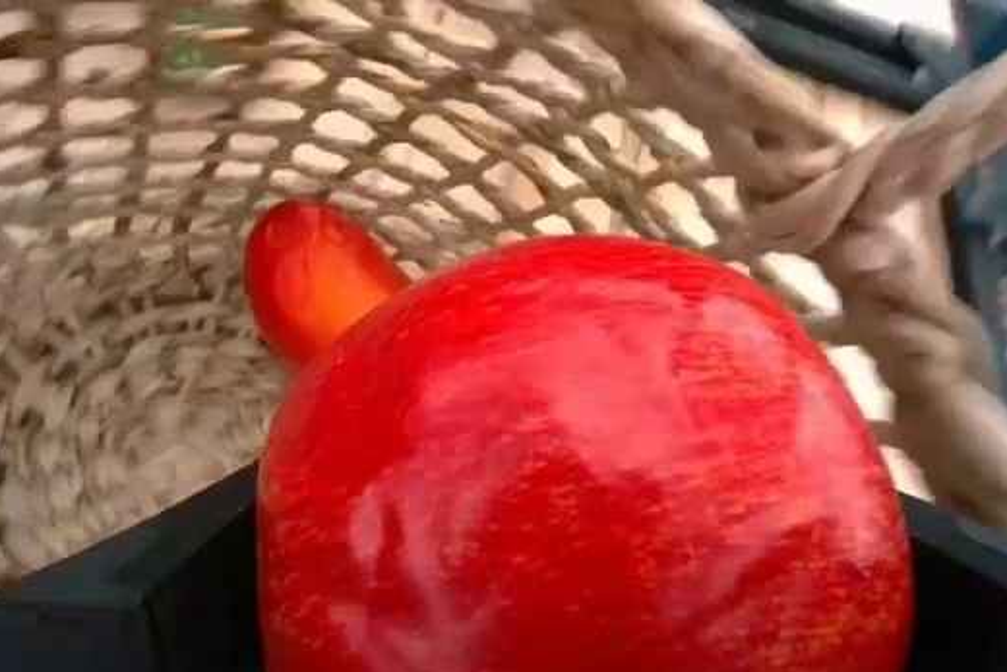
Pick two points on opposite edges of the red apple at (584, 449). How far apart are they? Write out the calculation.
Physical size: about 7.2 cm
Edges: (264, 449), (878, 449)
Size in pixels = 878 - 264 = 614 px
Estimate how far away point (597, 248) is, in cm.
7.8
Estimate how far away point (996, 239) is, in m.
0.451
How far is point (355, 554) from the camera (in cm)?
6.4
